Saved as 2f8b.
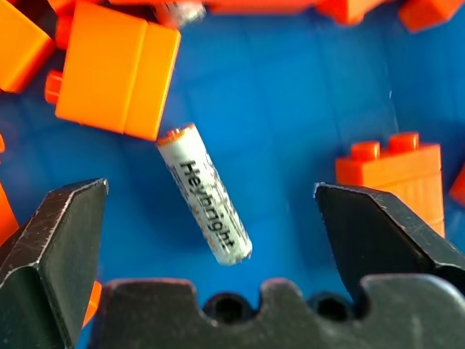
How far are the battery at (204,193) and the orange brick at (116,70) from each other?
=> 46mm
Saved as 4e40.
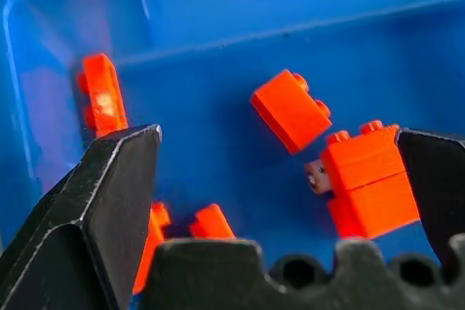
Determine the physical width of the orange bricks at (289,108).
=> 22mm
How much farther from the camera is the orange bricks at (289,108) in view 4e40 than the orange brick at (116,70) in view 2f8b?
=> 58mm
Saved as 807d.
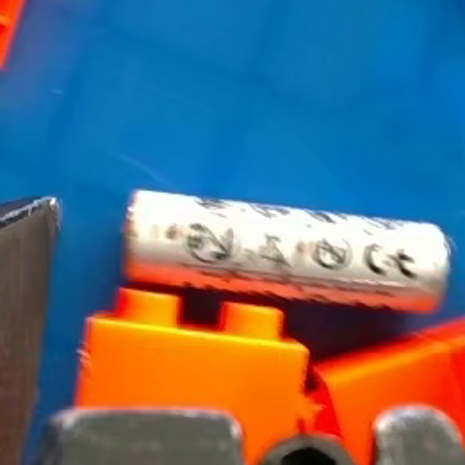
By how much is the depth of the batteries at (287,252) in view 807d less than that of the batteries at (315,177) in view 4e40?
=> 54mm
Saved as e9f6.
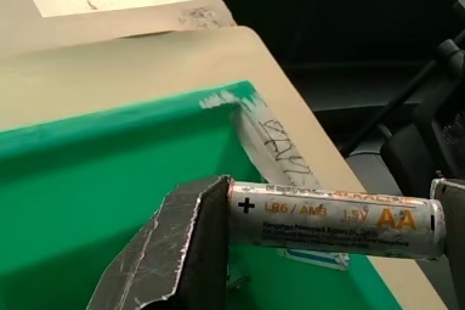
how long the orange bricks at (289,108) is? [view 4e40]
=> 30mm
